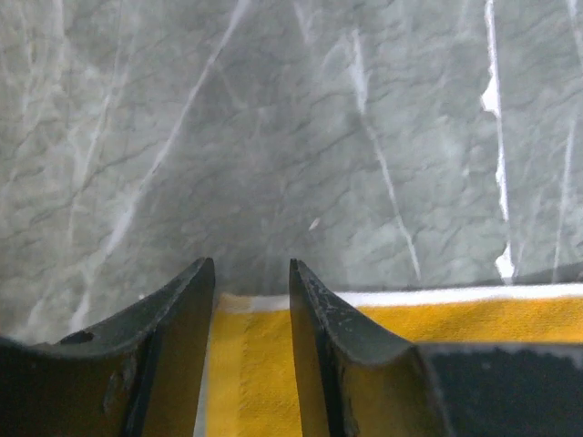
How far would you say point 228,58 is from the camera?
0.478 ft

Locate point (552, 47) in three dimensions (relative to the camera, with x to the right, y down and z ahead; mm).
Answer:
(110, -72, 172)

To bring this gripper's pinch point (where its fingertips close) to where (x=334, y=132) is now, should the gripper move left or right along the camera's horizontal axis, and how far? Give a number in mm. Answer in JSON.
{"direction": "right", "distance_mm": 32}

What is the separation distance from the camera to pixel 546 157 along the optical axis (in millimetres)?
176

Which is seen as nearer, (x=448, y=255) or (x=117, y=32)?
(x=117, y=32)

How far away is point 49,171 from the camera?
5.39 inches

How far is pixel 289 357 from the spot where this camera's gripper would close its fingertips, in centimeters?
4.3

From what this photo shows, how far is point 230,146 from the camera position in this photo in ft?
0.489

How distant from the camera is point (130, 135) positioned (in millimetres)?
141

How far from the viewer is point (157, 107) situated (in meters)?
0.142

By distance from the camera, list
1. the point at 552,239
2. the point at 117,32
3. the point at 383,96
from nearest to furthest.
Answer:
1. the point at 117,32
2. the point at 383,96
3. the point at 552,239

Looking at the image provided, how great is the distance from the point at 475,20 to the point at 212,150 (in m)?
0.119

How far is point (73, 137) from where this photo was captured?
138 millimetres

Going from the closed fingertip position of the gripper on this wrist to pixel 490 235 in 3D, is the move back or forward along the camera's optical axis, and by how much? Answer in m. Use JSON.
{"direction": "forward", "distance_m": 0.026}

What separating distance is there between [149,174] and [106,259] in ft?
0.119

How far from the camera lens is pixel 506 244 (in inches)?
6.95

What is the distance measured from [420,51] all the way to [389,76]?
1.6cm

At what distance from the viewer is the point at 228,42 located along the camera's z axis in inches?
5.72

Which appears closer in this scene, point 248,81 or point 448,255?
point 248,81

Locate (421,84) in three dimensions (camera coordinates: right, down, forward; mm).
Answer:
(52, -54, 162)

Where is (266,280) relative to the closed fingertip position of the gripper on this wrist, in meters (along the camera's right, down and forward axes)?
(0.005, 0.006, 0.008)

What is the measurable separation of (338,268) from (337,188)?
0.106 feet

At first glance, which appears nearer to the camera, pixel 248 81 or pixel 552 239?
pixel 248 81

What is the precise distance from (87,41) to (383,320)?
157 millimetres

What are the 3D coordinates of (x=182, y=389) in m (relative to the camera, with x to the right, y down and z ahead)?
(-0.027, 0.042, 0.095)

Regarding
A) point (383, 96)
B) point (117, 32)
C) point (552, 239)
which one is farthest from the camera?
point (552, 239)

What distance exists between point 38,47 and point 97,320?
0.101 m
